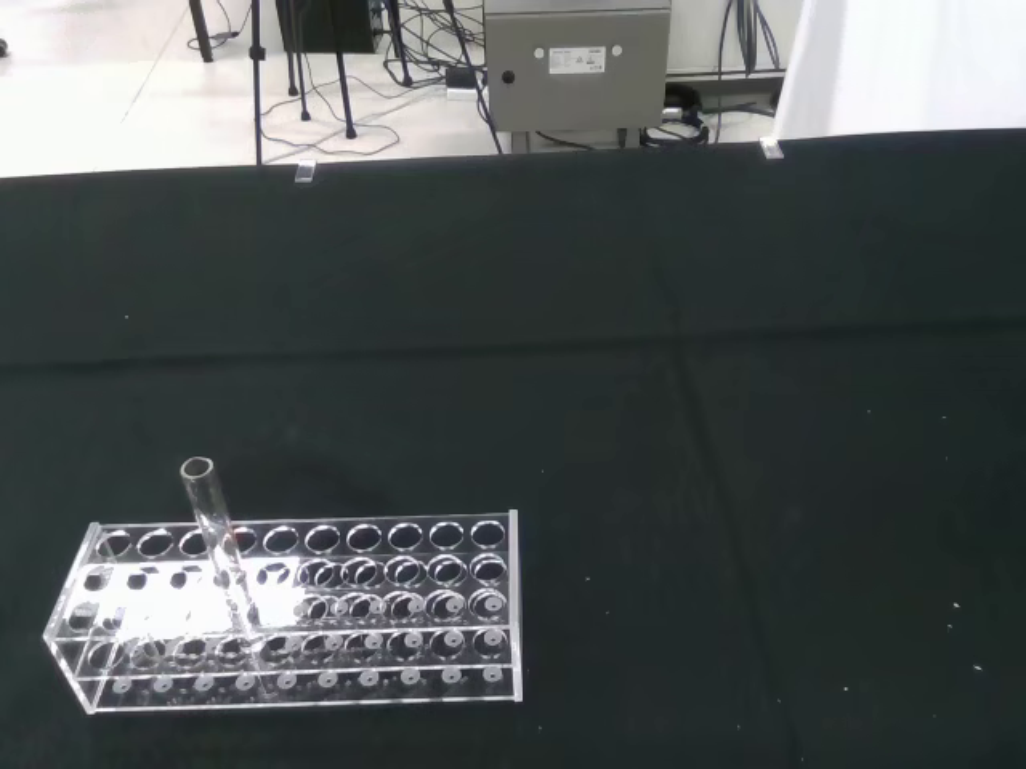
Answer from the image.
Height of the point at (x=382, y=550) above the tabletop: 0.07 m
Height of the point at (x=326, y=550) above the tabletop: 0.06 m
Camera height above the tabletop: 0.50 m
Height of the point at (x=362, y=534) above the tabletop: 0.06 m
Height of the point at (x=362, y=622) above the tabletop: 0.04 m
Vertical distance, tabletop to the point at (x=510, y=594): 0.06 m
